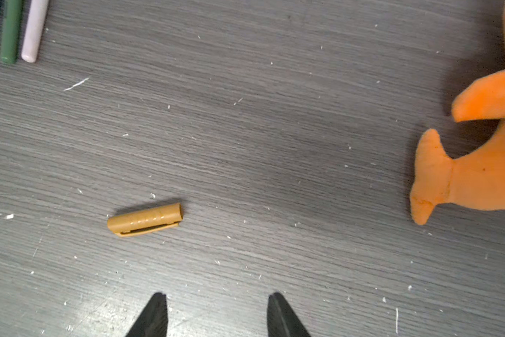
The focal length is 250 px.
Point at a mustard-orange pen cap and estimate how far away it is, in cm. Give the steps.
Position in the image: (144, 220)
Opposite edges: (109, 229), (183, 213)
Apparent size = √((183 − 109)² + (229 − 213)²) = 76 px
True size ≈ 5.9 cm
Depth = focal length × true size ÷ apparent size = 250 × 5.9 ÷ 76 = 19.4 cm
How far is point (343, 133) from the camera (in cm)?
20.3
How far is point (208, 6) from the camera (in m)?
0.219
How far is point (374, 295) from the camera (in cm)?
18.9
